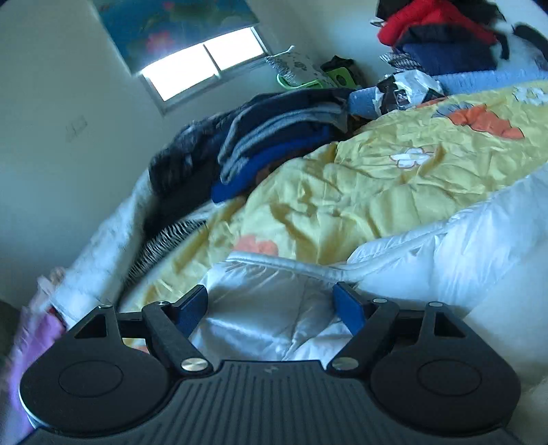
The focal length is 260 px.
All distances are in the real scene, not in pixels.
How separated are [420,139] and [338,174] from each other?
13.6cm

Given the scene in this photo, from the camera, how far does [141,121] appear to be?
147.8 cm

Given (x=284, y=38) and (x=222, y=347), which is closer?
(x=222, y=347)

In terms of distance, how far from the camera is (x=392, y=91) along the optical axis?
49.0 centimetres

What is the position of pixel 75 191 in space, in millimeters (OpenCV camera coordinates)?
(-1274, -239, 1306)

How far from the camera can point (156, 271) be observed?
20.45 inches

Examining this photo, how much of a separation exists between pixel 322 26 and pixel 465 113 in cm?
235.4

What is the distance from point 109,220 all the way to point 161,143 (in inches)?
36.78

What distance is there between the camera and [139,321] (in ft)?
0.290

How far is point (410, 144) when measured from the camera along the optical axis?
0.304 m

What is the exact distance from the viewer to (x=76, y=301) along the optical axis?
446mm

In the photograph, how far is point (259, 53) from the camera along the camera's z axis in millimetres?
1859

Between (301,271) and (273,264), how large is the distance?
1.7cm

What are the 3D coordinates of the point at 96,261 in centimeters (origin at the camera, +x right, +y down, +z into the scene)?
(-46.8, 8.9, 56.7)

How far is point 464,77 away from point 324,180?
52.4 centimetres

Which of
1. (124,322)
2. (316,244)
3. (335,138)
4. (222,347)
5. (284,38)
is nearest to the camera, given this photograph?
(124,322)

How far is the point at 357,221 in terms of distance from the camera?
22.5 cm

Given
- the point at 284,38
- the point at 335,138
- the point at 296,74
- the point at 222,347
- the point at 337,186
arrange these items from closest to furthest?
the point at 222,347, the point at 337,186, the point at 335,138, the point at 296,74, the point at 284,38

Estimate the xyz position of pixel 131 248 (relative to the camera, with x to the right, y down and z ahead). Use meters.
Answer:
(-0.327, 0.048, 0.539)

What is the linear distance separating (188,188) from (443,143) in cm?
55.6

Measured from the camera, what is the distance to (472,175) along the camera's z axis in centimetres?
19.4

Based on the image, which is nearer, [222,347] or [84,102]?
[222,347]

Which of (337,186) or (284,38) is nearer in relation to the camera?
(337,186)
